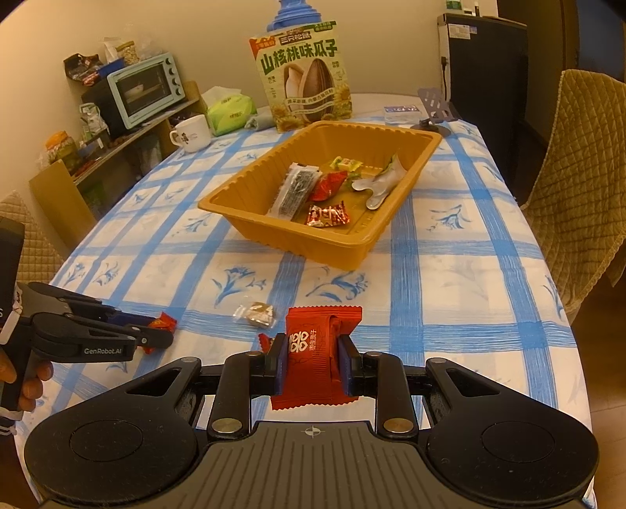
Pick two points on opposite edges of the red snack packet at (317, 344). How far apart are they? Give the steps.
Actual size: about 5.1 cm
Endpoints: (314, 404), (319, 306)
Size in pixels = sqrt((319 - 314)^2 + (404 - 306)^2) = 98 px
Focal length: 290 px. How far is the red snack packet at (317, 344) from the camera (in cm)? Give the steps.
Distance from the camera = focal length * actual size / size in pixels = 290 * 5.1 / 98 = 15.1 cm
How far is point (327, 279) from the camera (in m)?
0.290
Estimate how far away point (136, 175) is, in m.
1.343
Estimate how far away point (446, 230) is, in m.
0.309
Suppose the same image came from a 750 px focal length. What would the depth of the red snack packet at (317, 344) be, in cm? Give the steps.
Distance from the camera = focal length * actual size / size in pixels = 750 * 5.1 / 98 = 39.0 cm
